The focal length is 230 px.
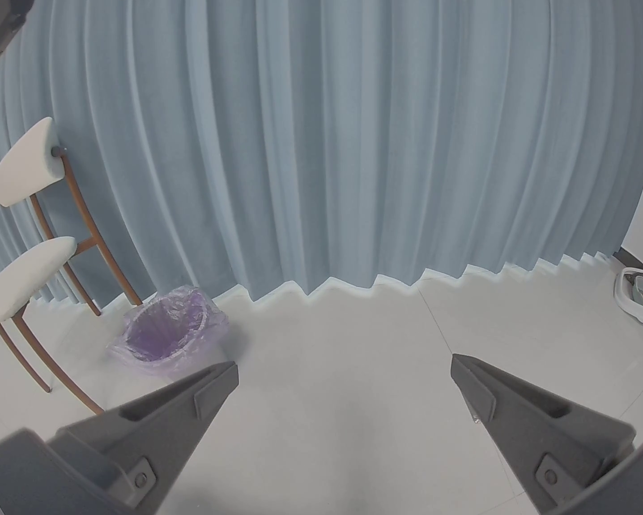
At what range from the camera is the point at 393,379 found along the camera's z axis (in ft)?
1.832

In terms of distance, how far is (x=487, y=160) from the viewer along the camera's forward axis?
557mm

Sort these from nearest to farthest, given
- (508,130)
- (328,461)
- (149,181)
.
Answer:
(328,461), (508,130), (149,181)

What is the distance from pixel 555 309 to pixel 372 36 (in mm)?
1063

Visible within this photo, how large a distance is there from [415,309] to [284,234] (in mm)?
513

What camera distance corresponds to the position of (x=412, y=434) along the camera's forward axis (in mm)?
435

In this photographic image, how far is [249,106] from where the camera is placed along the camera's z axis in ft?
1.799

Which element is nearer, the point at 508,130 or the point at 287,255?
the point at 508,130

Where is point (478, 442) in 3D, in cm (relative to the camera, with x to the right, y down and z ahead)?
(35.0, 43.7, 37.5)

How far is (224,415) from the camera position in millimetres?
526

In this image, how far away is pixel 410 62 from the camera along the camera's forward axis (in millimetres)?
432

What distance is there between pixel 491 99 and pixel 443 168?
0.248 m

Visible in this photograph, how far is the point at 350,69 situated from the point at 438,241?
0.598 meters

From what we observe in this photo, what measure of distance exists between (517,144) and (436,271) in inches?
21.00

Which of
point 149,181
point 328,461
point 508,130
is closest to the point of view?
point 328,461

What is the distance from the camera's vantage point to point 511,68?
1.277ft

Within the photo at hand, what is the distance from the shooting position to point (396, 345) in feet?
2.094

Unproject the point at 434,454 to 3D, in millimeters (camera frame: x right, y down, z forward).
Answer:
(238, 444, 385)

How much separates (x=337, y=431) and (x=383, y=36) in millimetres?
939

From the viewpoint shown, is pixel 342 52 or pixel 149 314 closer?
pixel 342 52

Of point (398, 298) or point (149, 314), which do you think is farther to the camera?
point (398, 298)

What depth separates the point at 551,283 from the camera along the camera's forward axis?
693 mm

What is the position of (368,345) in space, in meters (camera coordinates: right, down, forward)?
(0.136, 0.262, 0.657)
